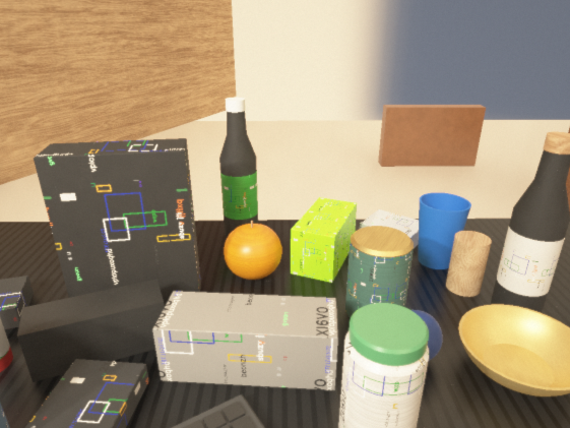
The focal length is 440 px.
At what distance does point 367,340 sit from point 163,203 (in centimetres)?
30.7

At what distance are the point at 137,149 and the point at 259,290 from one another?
0.249m

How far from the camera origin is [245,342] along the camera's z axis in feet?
1.402

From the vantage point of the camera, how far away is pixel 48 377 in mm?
462

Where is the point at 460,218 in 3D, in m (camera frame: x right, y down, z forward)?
(0.248, 0.006, 0.612)

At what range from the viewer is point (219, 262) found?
0.675 m

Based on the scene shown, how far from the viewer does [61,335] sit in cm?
45.0

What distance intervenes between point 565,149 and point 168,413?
1.612ft

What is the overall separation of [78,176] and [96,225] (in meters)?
0.062

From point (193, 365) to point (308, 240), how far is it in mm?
239

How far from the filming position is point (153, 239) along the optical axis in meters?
0.532

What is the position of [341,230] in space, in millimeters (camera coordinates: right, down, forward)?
(82, 24, 628)

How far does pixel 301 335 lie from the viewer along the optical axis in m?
0.420

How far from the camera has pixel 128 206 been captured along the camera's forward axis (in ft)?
1.674

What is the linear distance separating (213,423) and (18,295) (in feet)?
1.065

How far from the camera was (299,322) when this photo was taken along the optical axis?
0.437 metres

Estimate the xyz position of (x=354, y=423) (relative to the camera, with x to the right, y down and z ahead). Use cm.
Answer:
(5.4, 16.3, 33.8)

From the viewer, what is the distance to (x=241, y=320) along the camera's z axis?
0.440 m
